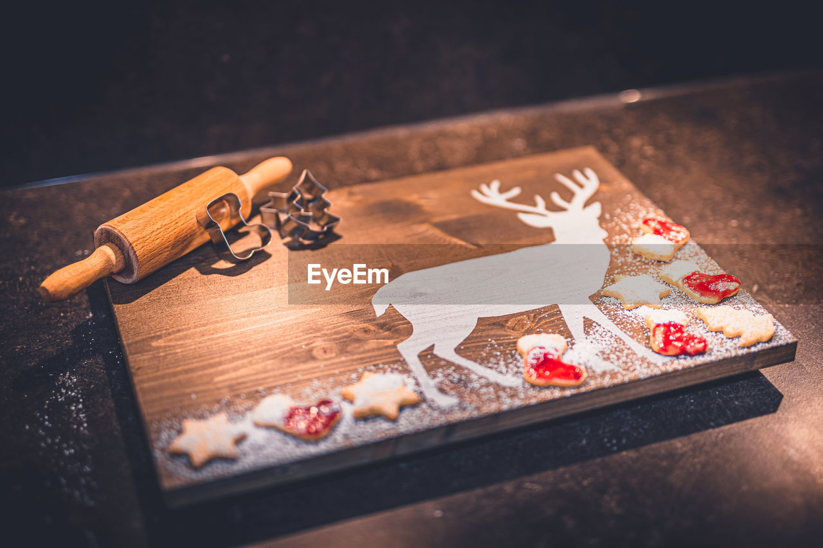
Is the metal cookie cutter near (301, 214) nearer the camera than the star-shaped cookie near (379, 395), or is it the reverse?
star-shaped cookie
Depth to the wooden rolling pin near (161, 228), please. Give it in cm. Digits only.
67.7
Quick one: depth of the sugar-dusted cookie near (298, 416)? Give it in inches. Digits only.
22.9
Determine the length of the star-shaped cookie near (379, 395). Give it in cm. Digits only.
5.3
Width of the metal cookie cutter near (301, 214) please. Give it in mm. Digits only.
59
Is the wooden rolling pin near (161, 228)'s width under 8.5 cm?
yes
